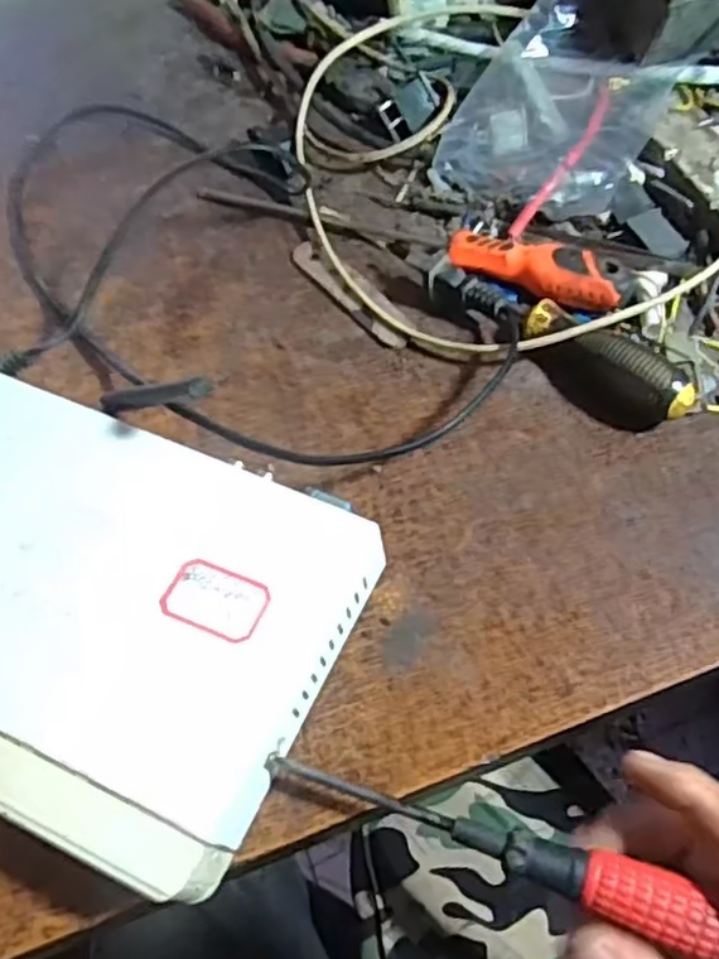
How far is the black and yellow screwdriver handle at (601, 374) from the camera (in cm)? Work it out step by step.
Opposite edges: (528, 312), (689, 414)
Physical span ≈ 8.8 cm
Apparent span = √((689 - 528)² + (414 - 312)²) = 191 px
Focal length ≈ 790 px
Depth = focal length × physical span / apparent span = 790 × 8.8 / 191 = 36.4 cm
